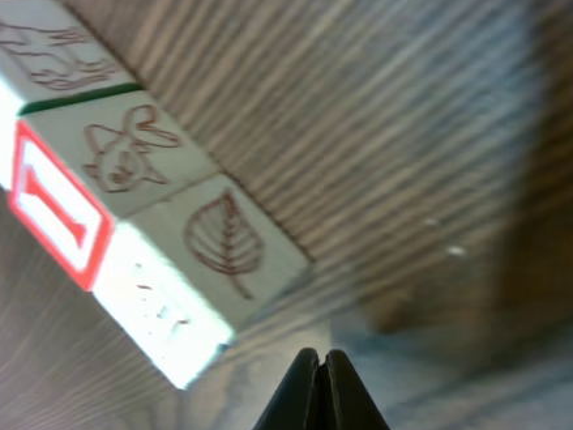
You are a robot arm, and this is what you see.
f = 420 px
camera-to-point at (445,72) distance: 6.8 cm
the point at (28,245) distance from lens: 18.9 cm
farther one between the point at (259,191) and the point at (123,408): The point at (123,408)
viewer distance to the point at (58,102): 9.4 cm
